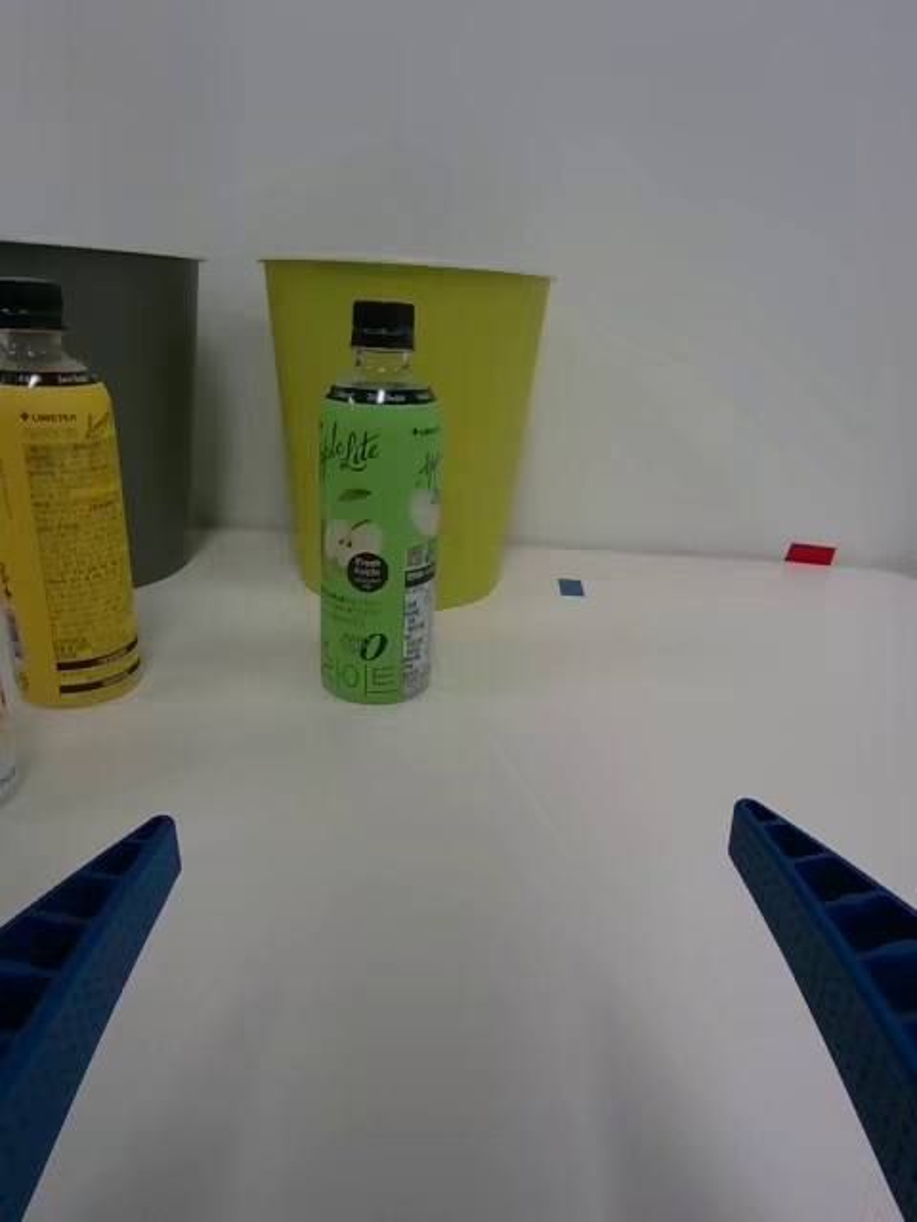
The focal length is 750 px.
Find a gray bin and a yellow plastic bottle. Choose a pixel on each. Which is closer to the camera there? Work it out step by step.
Gray bin: pixel (134, 411), depth ≈ 50.6 cm
Yellow plastic bottle: pixel (65, 524), depth ≈ 35.5 cm
Compare the depths: 35.5 < 50.6
Closer to the camera: yellow plastic bottle
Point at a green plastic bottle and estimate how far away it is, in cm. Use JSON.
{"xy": [379, 516], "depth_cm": 36.9}
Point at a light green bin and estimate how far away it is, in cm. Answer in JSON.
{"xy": [476, 421], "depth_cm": 49.8}
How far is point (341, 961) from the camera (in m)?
0.26
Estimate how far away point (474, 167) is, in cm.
58.2
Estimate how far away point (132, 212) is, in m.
0.60
